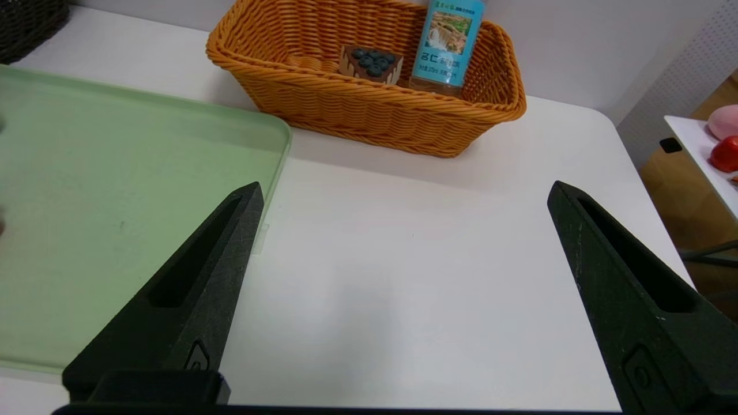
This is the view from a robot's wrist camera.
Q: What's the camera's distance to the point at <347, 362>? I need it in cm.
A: 25.4cm
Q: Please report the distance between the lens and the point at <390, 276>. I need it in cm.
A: 30.3cm
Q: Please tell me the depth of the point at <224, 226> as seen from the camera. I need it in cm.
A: 10.3cm
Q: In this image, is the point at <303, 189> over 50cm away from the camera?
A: no
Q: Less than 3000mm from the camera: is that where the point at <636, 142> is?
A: yes
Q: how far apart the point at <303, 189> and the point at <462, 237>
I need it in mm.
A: 152mm
